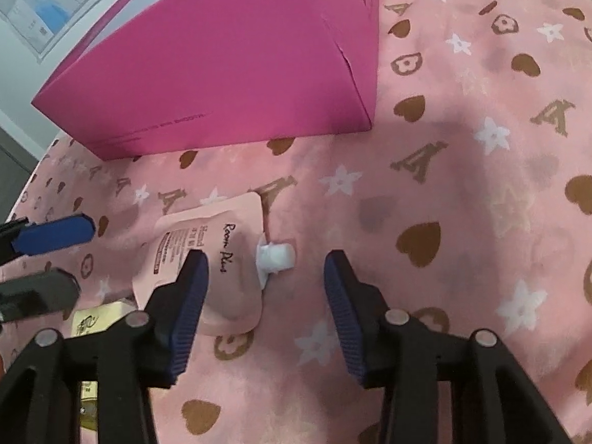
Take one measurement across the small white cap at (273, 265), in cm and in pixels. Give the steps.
True size ≈ 1.6 cm
Edges: (256, 265), (294, 265)
Apparent size = 294 - 256 = 38 px
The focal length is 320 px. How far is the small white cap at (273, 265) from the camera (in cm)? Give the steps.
Distance from the camera = focal length × true size / apparent size = 320 × 1.6 / 38 = 13.5 cm
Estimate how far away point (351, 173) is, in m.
0.137
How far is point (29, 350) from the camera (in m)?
0.052
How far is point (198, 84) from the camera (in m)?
0.156
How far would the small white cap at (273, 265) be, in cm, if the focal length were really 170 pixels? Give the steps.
Distance from the camera = focal length × true size / apparent size = 170 × 1.6 / 38 = 7.2 cm
